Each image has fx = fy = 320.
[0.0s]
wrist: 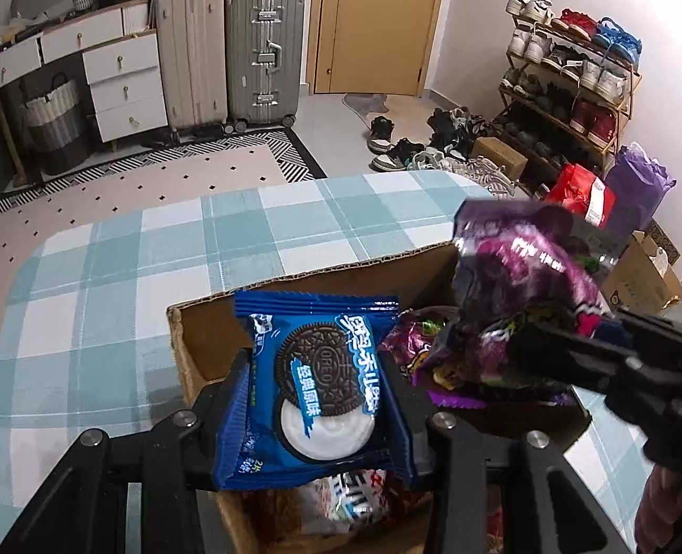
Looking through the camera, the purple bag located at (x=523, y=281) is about 9.3 cm away.
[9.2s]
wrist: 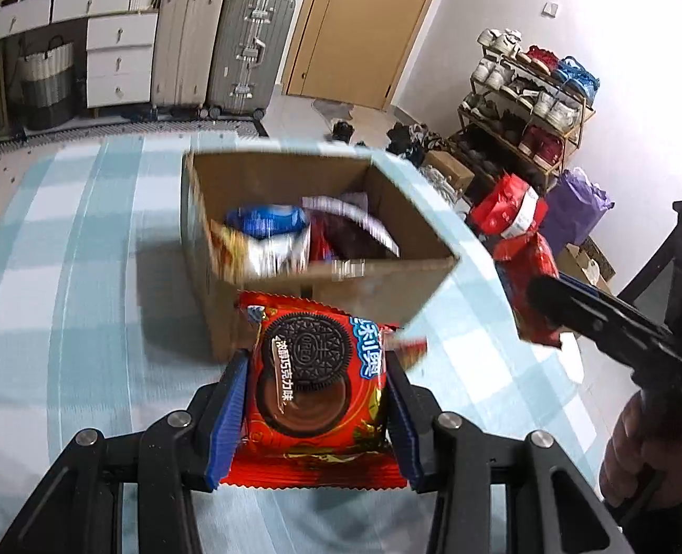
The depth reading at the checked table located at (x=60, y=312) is 20.3 cm.
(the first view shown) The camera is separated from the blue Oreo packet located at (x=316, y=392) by 10.0 cm.
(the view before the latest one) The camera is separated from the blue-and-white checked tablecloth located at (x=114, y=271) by 27.8 cm.
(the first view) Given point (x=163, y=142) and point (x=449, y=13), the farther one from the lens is point (x=449, y=13).
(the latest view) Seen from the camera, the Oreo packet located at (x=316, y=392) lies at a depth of 10.1 cm.
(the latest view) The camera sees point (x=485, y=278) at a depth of 44.3 cm.
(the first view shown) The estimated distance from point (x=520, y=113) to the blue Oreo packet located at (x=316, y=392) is 184.2 cm.
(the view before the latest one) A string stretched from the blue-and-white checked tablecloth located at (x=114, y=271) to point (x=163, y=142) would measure 132.8 cm.
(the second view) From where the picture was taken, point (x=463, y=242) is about 48.6 cm away.
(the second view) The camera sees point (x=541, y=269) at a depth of 14.0 cm.
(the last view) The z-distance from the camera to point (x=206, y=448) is 6.7 cm.
